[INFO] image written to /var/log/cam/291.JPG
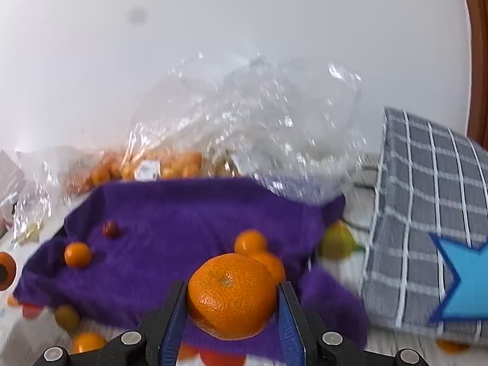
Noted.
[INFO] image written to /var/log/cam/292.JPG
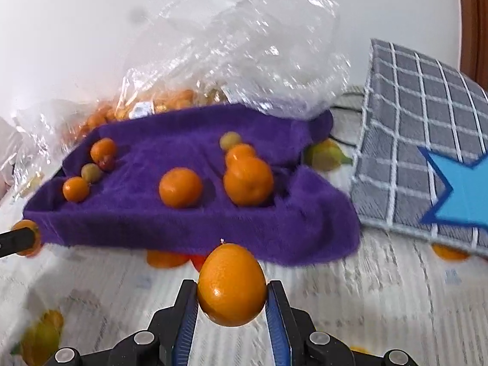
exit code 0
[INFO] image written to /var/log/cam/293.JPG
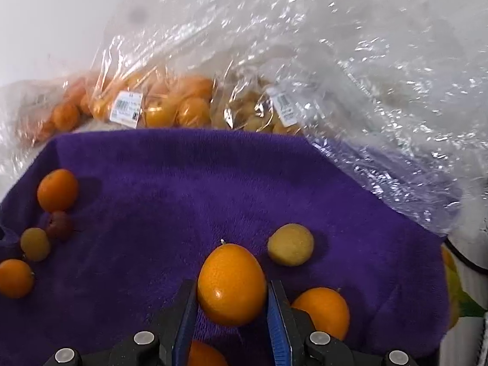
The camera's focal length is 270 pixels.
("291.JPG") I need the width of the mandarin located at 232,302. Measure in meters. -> The width across the mandarin located at 232,302 works out to 0.038 m.
